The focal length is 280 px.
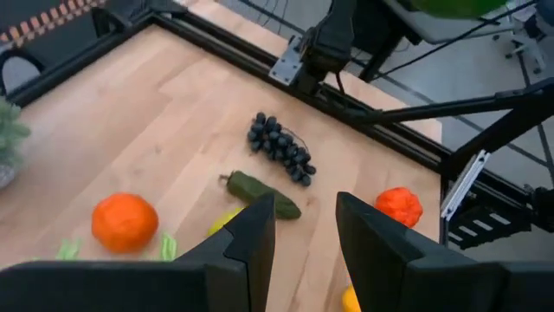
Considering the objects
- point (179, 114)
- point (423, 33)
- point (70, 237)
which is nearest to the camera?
point (70, 237)

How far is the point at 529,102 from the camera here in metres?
0.453

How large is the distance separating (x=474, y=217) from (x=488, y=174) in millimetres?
105

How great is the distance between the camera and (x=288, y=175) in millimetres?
503

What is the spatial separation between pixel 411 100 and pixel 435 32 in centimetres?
158.5

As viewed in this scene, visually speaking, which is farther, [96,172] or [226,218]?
[96,172]

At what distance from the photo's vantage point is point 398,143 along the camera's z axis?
617 millimetres

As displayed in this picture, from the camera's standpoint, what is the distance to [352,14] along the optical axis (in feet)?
1.679

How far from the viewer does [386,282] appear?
6.6 cm

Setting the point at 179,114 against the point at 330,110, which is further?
the point at 330,110

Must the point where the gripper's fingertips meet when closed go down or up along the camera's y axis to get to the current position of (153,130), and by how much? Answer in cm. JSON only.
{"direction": "up", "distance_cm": 6.7}

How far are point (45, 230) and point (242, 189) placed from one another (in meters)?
0.256

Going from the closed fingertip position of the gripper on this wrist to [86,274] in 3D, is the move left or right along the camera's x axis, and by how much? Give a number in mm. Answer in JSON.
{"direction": "left", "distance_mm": 35}

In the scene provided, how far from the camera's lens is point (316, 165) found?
53.4 cm

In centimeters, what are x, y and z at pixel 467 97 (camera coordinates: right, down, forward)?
(179.0, -58.4, 264.8)

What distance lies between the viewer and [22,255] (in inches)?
12.95

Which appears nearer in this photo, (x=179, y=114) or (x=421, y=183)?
(x=179, y=114)

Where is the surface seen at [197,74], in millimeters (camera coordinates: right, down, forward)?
(-166, -173, 571)

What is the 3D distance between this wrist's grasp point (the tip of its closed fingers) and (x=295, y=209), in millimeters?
346

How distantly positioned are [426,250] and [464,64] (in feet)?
12.173

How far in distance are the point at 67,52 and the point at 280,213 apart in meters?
0.477

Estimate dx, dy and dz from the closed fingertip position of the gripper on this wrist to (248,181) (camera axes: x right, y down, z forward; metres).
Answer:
(-0.059, 0.016, 0.328)

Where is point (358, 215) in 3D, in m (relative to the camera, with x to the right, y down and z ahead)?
(0.023, 0.017, 0.083)

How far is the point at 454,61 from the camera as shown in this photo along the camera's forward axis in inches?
117.92

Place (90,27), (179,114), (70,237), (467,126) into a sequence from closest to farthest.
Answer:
1. (70,237)
2. (179,114)
3. (90,27)
4. (467,126)

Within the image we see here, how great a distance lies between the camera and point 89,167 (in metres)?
0.406

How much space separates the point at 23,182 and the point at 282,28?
2387 millimetres
